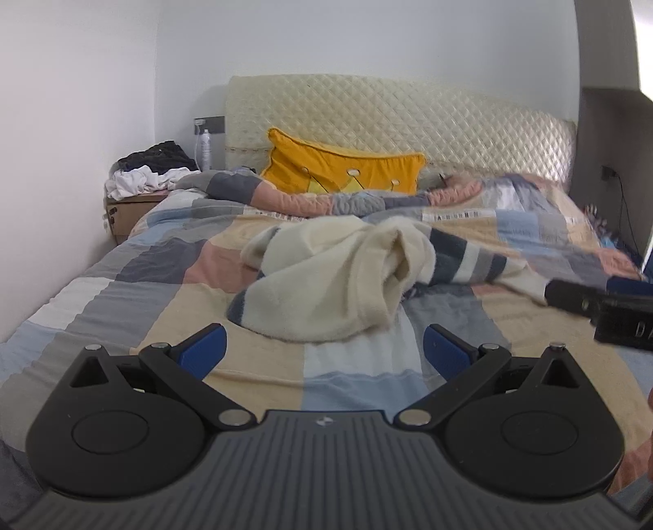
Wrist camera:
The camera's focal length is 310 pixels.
depth at the yellow crown pillow at [343, 173]: 1.11 m.
estimated 3D distance, the cream sweater at [339, 277] to point [146, 67]: 1.52 m.
depth reading for the patchwork quilt at [163, 277]: 0.53 m.
the cream sweater at [339, 277] observed depth: 0.46 m.
distance from camera to point [146, 67]: 1.13 m.
true distance the patchwork quilt at [163, 277] to the quilted headboard at [408, 118]: 1.12 m.
